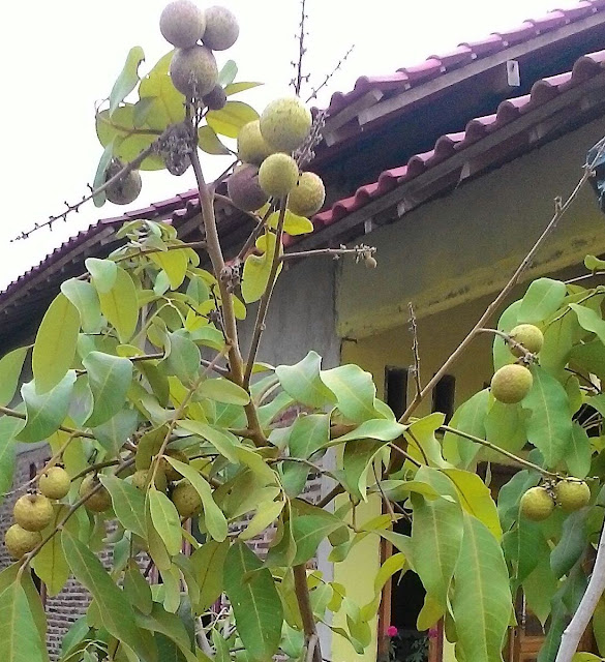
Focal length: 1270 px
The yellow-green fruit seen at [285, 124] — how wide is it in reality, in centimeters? 2.7 centimeters.
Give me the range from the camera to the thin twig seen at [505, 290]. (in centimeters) 72.8 centimeters.
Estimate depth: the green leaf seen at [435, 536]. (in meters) 0.643 meters.
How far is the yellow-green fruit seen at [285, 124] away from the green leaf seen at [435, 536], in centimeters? 23.2 centimeters.
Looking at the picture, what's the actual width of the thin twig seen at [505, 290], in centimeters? 0.4 centimeters.
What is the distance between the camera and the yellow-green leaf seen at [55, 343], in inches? 27.0 inches.
